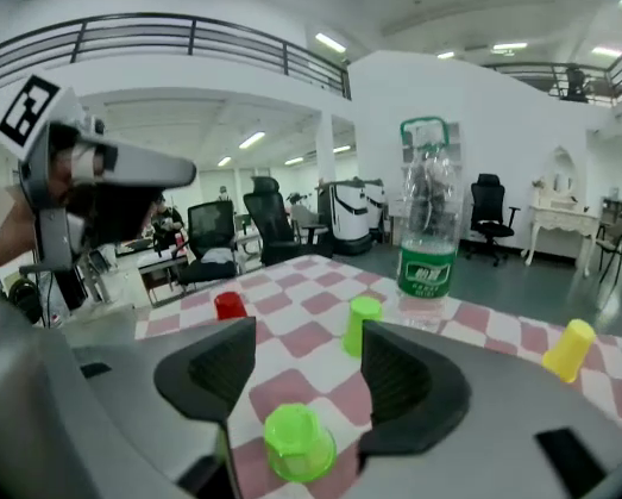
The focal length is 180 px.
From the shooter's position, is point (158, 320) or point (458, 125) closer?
point (158, 320)

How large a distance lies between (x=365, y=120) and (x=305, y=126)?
1.368m

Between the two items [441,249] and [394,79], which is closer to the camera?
[441,249]

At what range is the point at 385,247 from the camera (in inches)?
108.81

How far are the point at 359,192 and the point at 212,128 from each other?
3.147 meters

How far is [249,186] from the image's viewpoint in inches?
219.23

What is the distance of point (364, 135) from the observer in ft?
10.019

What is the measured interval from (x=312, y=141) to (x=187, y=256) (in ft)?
14.956

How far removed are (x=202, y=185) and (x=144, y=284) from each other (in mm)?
4461

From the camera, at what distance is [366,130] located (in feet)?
9.758

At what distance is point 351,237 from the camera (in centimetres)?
254.3

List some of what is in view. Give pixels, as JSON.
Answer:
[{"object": "green cup", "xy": [299, 441]}]

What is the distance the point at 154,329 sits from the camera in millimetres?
317

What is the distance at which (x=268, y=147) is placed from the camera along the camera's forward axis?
4.801 m

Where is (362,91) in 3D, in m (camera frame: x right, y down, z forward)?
(1.035, -3.107, 2.732)

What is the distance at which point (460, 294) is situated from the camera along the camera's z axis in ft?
4.669

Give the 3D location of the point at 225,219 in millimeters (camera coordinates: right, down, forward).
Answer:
(-846, -285, 1658)

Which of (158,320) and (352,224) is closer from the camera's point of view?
(158,320)
